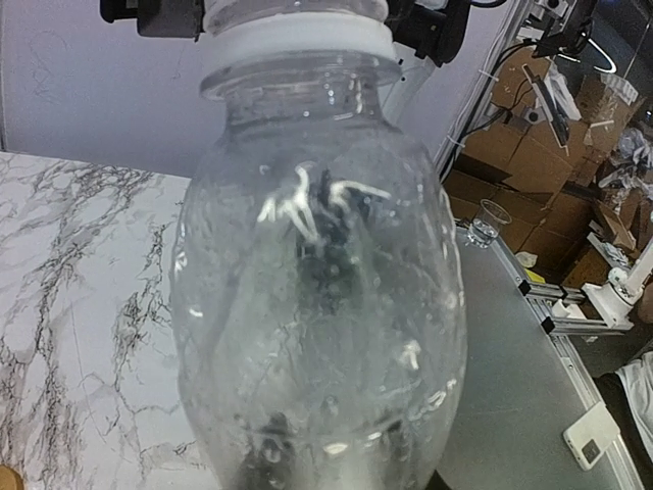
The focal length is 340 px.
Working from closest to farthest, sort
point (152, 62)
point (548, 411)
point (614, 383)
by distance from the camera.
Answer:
point (548, 411) → point (152, 62) → point (614, 383)

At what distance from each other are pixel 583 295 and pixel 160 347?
95.1 centimetres

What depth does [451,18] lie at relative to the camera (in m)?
0.325

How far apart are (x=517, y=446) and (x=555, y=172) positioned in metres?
2.391

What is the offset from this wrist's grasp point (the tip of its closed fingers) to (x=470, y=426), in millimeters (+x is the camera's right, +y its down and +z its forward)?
(177, 171, 288)

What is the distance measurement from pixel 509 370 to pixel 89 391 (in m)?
0.572

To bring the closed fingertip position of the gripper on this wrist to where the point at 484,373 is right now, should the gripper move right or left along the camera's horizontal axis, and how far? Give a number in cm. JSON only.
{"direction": "right", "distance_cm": 22.6}

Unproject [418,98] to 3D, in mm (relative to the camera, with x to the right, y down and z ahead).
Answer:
(171, -305, 627)

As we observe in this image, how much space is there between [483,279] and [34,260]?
2.563ft

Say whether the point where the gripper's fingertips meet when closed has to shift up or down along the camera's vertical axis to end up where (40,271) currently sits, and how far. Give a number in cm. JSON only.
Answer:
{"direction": "up", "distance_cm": 2.8}

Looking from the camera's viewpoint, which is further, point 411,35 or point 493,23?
point 493,23

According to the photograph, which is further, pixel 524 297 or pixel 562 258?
pixel 562 258

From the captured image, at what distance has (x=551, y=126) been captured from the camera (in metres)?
0.532

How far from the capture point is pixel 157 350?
33.1 centimetres

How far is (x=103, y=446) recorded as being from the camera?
23.1cm

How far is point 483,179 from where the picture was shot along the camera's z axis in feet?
6.834

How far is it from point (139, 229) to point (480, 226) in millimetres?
711

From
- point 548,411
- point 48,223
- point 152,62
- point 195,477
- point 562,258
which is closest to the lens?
point 195,477

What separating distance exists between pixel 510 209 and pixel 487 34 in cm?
199.9

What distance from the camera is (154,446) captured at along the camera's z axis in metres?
0.253

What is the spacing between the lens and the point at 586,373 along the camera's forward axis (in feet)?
1.761

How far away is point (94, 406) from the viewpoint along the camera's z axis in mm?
256

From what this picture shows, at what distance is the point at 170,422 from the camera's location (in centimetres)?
27.8

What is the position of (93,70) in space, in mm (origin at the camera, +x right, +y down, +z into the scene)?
(-460, -347, 489)

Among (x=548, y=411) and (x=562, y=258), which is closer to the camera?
(x=548, y=411)

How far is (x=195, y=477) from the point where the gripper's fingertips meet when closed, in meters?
0.247

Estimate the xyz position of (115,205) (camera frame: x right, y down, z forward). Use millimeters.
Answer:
(-352, -75, 481)
